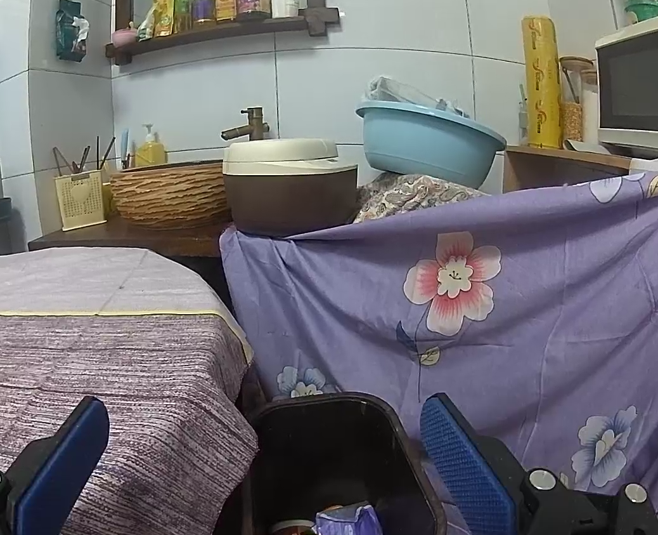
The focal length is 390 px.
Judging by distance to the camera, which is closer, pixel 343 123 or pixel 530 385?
pixel 530 385

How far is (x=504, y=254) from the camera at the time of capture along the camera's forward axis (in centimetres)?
52.4

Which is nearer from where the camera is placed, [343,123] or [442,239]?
[442,239]

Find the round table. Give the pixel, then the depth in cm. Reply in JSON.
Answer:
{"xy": [42, 358], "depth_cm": 30.6}

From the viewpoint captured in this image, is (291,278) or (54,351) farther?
(291,278)

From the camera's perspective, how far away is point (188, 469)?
0.835ft

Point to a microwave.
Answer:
(656, 87)

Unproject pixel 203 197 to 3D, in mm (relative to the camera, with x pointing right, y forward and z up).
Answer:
(-267, 803, 153)

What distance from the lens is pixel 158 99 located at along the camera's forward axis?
1113 mm

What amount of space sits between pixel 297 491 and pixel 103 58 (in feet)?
4.529

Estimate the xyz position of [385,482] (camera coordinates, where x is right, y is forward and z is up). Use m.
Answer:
(0.089, 0.484, -0.295)

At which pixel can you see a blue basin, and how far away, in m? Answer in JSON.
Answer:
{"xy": [428, 137], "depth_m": 0.726}

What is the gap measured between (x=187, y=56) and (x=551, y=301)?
3.917 feet

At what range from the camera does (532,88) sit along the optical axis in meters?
0.842

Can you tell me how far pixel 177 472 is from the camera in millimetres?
243

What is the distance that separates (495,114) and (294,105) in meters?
0.610

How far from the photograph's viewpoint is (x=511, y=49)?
973 mm

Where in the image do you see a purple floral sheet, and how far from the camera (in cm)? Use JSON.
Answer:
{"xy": [517, 353], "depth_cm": 49.7}

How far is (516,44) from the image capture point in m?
0.964

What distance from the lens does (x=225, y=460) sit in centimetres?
29.2

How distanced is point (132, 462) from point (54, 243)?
0.822 m

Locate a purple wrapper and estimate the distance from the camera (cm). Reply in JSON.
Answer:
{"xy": [359, 530], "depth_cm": 48.0}

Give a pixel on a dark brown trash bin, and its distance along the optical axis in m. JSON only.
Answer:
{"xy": [327, 448], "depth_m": 0.559}
